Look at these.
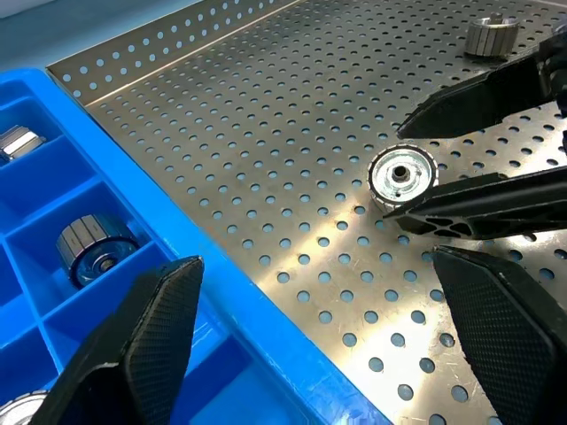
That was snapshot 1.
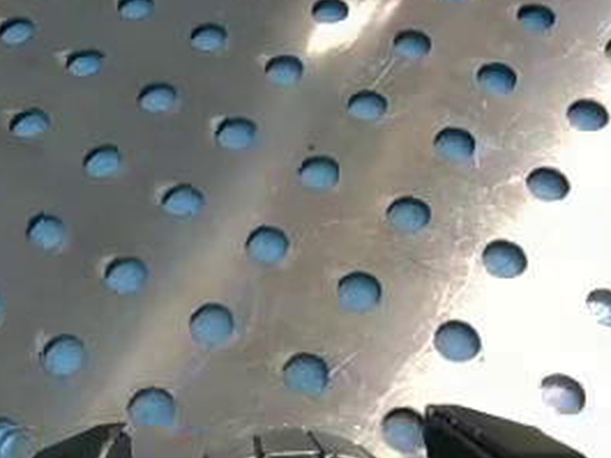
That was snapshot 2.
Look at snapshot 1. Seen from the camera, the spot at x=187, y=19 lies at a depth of 33.9 cm.
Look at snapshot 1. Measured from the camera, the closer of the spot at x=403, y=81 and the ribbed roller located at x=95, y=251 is the ribbed roller located at x=95, y=251.
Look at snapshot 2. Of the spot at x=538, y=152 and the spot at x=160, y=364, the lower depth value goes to the spot at x=160, y=364.
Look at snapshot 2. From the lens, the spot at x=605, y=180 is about 14.8 cm away.
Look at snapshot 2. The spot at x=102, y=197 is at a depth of 14.6 cm.
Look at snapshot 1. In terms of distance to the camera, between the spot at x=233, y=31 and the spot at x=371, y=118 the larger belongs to the spot at x=233, y=31.
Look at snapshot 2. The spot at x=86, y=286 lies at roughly 13.7 cm from the camera.
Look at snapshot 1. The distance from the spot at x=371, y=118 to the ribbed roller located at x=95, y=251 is 20.2 cm.
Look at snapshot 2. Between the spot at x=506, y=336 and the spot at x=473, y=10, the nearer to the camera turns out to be the spot at x=506, y=336.
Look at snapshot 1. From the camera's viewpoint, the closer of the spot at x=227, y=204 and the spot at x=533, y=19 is the spot at x=227, y=204.
